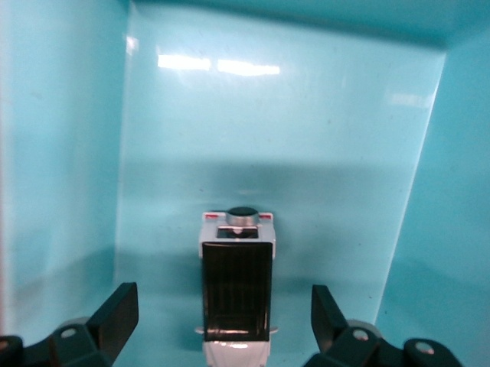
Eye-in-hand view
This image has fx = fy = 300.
(1) How much does the wrist need to advance for the fingertips to be even with the white jeep toy @ 236,287 (centimeters)?
Solution: 1.3 cm
(2) How far does the white jeep toy @ 236,287 sit to either side of the jaws (centimeters)?
Solution: right 0.5 cm
